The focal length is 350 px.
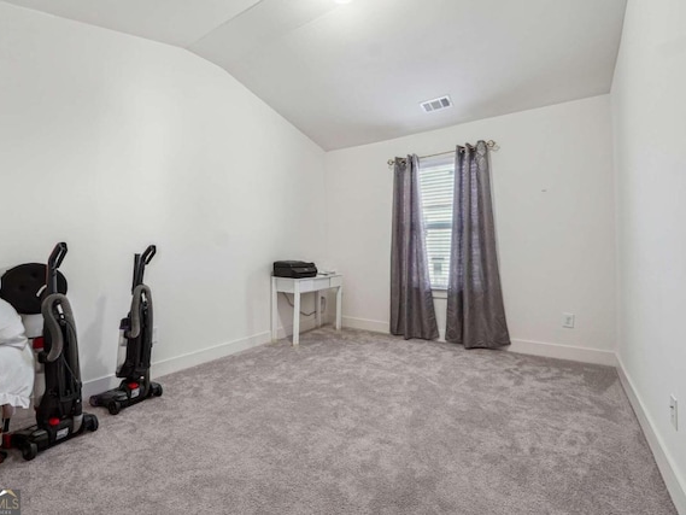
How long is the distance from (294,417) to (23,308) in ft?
5.35

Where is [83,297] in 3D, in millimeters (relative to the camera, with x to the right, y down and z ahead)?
(-1701, 262, 2200)

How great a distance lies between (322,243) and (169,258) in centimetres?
205

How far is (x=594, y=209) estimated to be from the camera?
298 cm

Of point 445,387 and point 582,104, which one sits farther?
point 582,104

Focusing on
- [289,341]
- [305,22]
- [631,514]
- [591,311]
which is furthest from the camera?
[289,341]

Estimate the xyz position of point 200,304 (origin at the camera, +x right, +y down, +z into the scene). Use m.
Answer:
(-1.22, 0.40, 2.91)

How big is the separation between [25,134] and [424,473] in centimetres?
279

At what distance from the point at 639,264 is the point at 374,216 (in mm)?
2509

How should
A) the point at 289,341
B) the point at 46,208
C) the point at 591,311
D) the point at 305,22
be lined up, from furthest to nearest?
the point at 289,341, the point at 591,311, the point at 305,22, the point at 46,208

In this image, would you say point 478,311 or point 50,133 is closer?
point 50,133

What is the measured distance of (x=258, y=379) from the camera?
2554mm

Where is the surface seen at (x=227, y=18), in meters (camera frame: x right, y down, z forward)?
(-0.82, -1.69, 2.42)

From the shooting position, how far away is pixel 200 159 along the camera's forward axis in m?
2.93

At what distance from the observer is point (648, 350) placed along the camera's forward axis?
185cm

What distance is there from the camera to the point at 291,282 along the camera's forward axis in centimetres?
349

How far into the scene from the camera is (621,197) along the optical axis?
2.58 meters

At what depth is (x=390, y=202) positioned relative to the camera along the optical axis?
4.01 meters

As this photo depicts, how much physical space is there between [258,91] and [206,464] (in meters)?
3.19

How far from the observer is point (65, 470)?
1.45 meters

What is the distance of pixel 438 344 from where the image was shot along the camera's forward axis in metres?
3.55

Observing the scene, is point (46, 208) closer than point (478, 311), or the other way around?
point (46, 208)

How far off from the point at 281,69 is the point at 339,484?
3.12m
